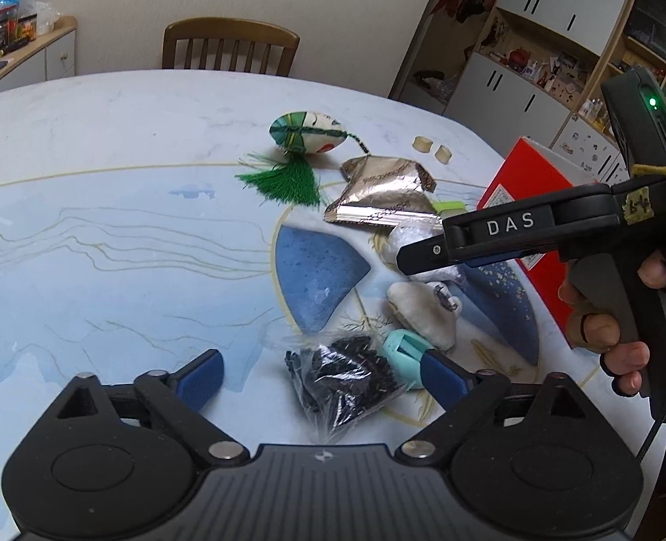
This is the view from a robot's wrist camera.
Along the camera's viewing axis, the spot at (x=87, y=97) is 299 millimeters out.
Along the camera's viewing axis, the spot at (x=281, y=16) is 894 millimeters out.
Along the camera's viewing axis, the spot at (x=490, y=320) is 246 millimeters out.
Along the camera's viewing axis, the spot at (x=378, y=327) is 206 millimeters out.
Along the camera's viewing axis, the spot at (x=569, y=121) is 1531 millimeters out.
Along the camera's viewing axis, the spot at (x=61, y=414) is 59 millimeters out.
